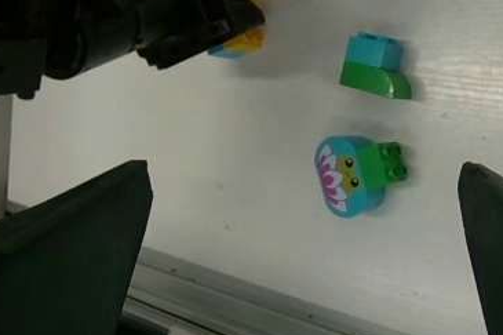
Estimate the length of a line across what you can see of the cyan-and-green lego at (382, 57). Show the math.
Real span ≈ 4.2 cm
Edges: (374, 92), (388, 37)
Span in pixels = √((388 - 374)² + (92 - 37)²) = 57 px
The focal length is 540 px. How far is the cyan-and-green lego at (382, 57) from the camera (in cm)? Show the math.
Distance = focal length · real span / span in pixels = 540 · 4.2 / 57 = 39.8 cm
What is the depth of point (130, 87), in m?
0.599
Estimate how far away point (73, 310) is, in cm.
10.6
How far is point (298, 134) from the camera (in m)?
0.474
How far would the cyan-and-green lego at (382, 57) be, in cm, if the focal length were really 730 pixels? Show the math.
Distance = focal length · real span / span in pixels = 730 · 4.2 / 57 = 53.8 cm
